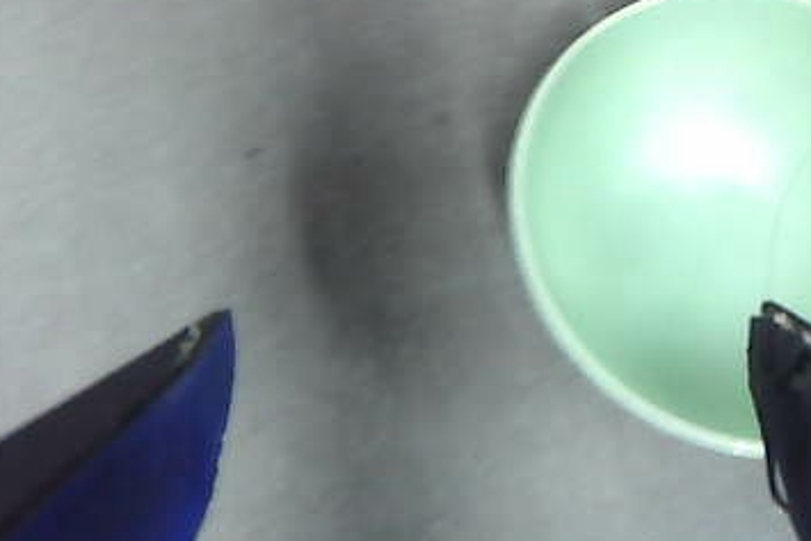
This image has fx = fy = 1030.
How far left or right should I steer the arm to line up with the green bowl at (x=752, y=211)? That's 0.096 m to the right.
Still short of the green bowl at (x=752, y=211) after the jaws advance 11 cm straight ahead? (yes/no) yes
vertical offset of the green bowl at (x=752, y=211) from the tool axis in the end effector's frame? Shift 0.091 m down.
